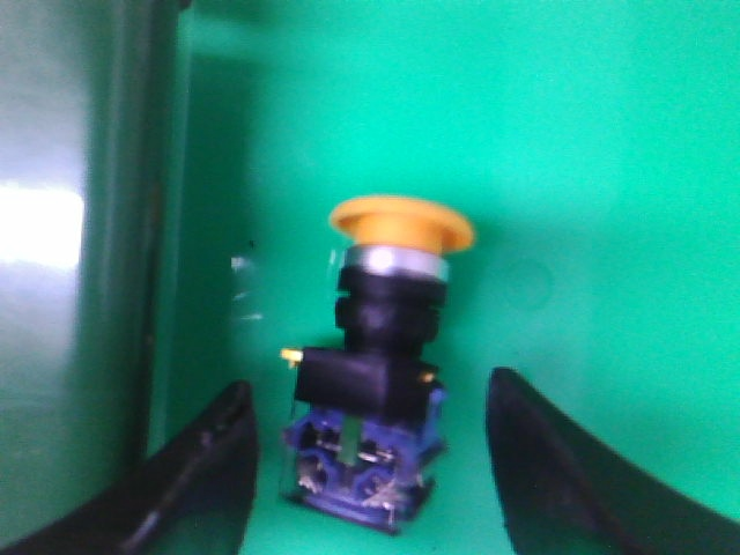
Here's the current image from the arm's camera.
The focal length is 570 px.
- Need depth of point <100, 286> from the camera. A rough figure will do.
- About 10 cm.
- Who is nearer to the camera, point <639, 193> or point <401, 404>?
- Point <401, 404>.
- Would you say point <673, 352> is behind point <522, 436>, depth-wise, from the camera's view? Reply YES or NO.
- YES.
- How far off is point <433, 82> from whoever took this picture? A rough figure will do.
- About 18 cm.
- Find the depth of point <467, 397>. A rough figure will do.
- About 18 cm.
